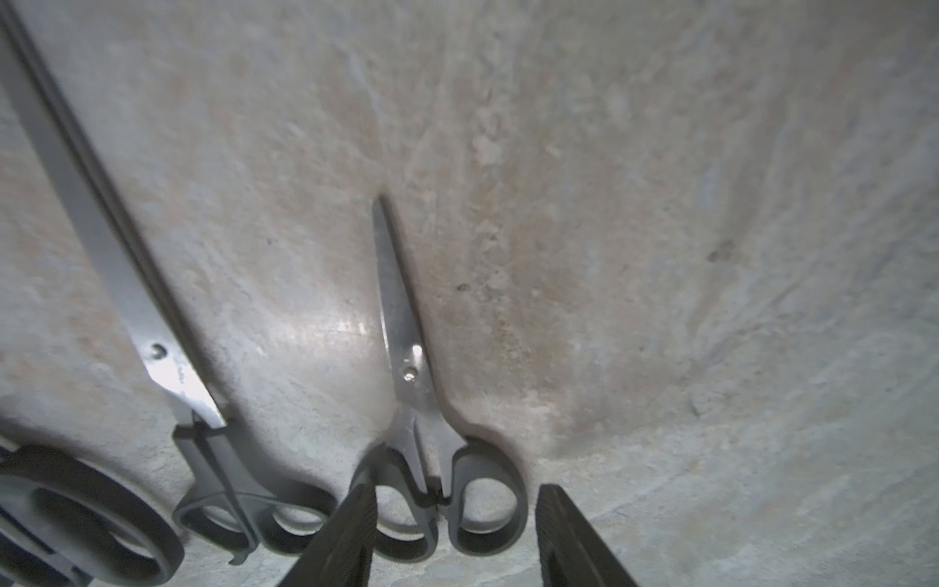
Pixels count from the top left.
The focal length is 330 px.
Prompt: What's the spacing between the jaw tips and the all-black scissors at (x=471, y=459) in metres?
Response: 0.011

